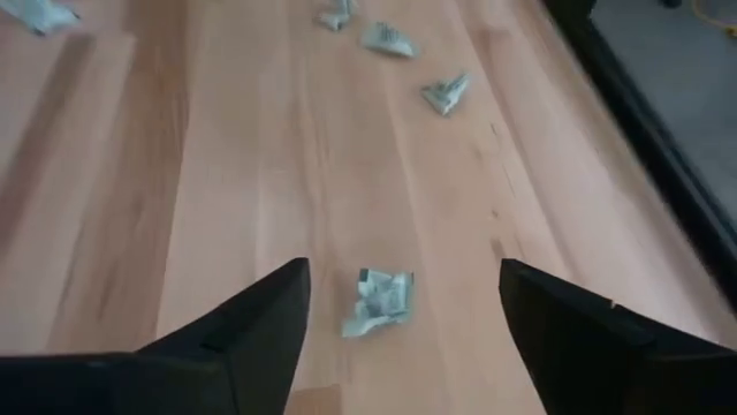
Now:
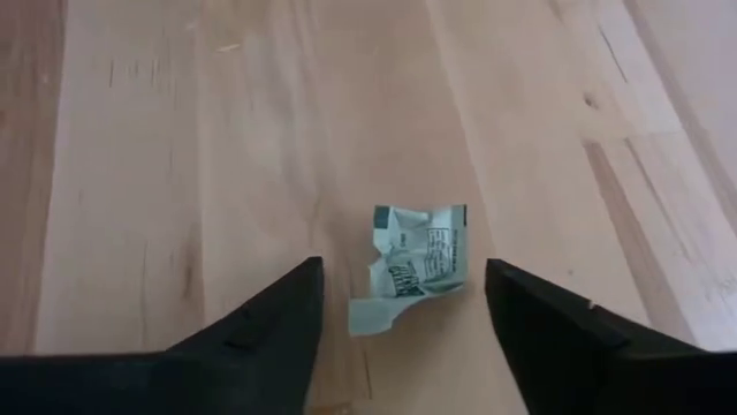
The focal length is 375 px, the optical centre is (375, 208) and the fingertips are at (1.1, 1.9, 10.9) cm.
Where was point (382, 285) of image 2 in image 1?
[362, 313]
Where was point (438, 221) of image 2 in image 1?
[397, 280]
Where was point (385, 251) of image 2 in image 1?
[365, 295]
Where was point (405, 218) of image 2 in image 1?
[377, 277]
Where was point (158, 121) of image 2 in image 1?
[235, 211]
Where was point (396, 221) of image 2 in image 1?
[372, 279]
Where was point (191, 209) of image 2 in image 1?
[251, 265]
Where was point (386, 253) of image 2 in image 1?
[365, 295]
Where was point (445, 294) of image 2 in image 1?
[398, 319]
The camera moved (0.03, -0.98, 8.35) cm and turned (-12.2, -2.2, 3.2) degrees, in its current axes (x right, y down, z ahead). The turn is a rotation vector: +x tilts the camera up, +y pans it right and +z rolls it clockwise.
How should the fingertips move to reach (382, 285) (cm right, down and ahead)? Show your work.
Same point in image 1: (362, 313)
Lens distortion: small
Corrected for the turn = (362, 313) rotated by (12.2, 2.2, -3.2) degrees = (380, 231)
Shift in y = 231 - 285 = -54 px
Pixels from centre = 231 - 208 = 23 px
Depth = (focal length * move down - pixels from centre * move ahead) / shift = (375 * (-0.98) - 23 * 8.35) / (-54) = (-367.5 - 192.05) / (-54) = -559.55 / (-54) = 10.4 cm
Right of the camera = (x - centre x) * depth / focal length = (382 - 375) * 10.4 / 375 = 0.2 cm
Down from the camera = (y - centre y) * depth / focal length = (285 - 208) * 10.4 / 375 = 2.1 cm
From the fingertips = (right, down, depth) - fingertips = (0.2, 2.1, 10.4) - (1.1, 1.9, 10.9) = (-0.9, 0.2, -0.5) cm
If I closed now, would that point be between the fingertips? yes
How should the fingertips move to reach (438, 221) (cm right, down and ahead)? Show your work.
Same point in image 1: (397, 280)
Lens distortion: small
Corrected for the turn = (397, 280) rotated by (12.2, 2.2, -3.2) degrees = (413, 198)
Shift in x = 413 - 438 = -25 px
Pixels from centre = 413 - 375 = 38 px
Depth = (focal length * move right - pixels from centre * move ahead) / shift = (375 * 0.03 - 38 * 8.35) / (-25) = (11.25 - 317.3) / (-25) = -306.05 / (-25) = 12.2 cm
Right of the camera = (x - centre x) * depth / focal length = (438 - 375) * 12.2 / 375 = 2.0 cm
Down from the camera = (y - centre y) * depth / focal length = (221 - 208) * 12.2 / 375 = 0.4 cm
From the fingertips = (right, down, depth) - fingertips = (2.0, 0.4, 12.2) - (1.1, 1.9, 10.9) = (0.9, -1.5, 1.3) cm
If I closed now, would that point be between the fingertips? no
